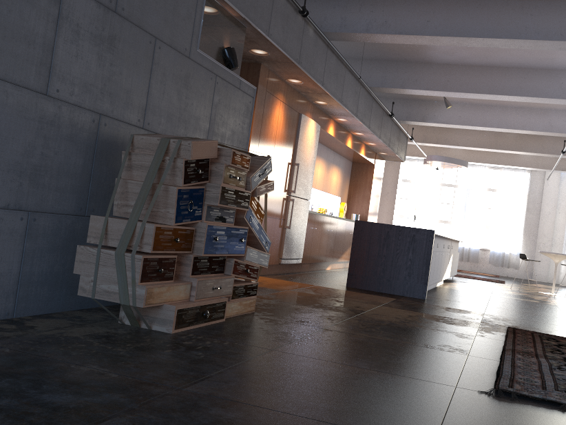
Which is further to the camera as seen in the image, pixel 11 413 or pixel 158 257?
pixel 158 257

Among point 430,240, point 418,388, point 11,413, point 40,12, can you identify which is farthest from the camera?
point 430,240

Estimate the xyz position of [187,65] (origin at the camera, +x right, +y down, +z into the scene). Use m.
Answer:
(-0.79, -1.22, 5.16)

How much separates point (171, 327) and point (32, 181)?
1197 mm

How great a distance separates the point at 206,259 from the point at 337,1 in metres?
5.31

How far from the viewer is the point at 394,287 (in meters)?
8.40

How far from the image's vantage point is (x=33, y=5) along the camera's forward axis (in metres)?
3.57

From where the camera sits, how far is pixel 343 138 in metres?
11.5

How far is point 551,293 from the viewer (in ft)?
44.4

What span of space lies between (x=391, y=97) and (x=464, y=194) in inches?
343

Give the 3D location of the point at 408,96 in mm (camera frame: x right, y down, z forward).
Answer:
(2821, -2594, 13546)

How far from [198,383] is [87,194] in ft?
6.27

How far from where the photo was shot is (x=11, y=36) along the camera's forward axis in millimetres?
3456

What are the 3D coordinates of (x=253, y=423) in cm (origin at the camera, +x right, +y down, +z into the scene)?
(-11, 80, 233)

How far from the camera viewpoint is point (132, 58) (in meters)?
4.47

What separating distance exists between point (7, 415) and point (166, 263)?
1841 mm

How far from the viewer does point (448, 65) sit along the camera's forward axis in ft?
34.9

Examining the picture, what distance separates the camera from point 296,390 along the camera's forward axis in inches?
112

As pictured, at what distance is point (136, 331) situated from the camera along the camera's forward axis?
3.77m

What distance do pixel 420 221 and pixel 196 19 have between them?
696 inches

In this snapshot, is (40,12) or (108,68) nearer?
(40,12)

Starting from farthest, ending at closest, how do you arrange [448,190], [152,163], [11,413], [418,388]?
[448,190] → [152,163] → [418,388] → [11,413]

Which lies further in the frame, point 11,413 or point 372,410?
point 372,410
